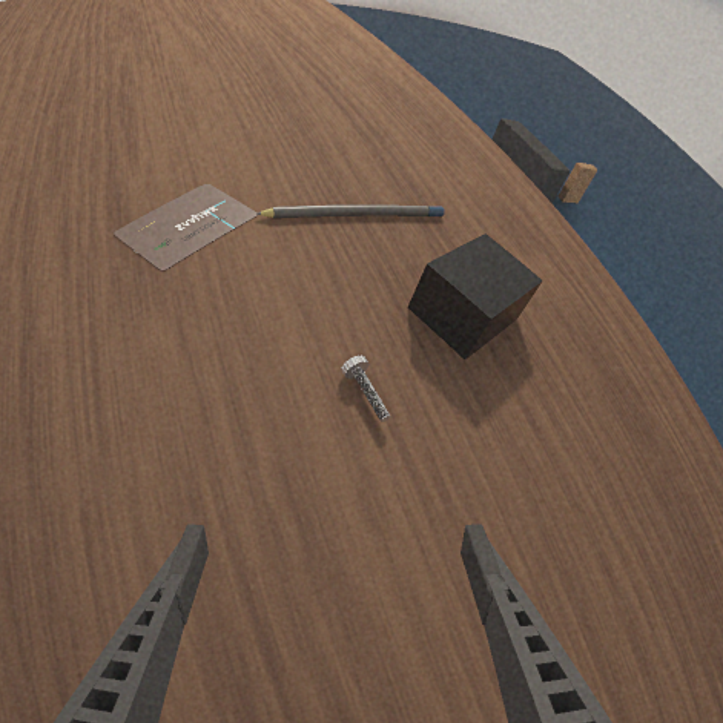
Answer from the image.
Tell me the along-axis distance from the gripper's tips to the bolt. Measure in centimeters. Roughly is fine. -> 14 cm
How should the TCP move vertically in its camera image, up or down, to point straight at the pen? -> Up
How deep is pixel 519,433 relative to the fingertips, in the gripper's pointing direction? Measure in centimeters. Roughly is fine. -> 13 cm
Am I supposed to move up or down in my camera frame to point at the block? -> Up
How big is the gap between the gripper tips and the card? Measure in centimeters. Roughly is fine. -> 25 cm
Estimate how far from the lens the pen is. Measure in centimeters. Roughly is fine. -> 34 cm
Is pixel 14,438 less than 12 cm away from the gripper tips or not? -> No
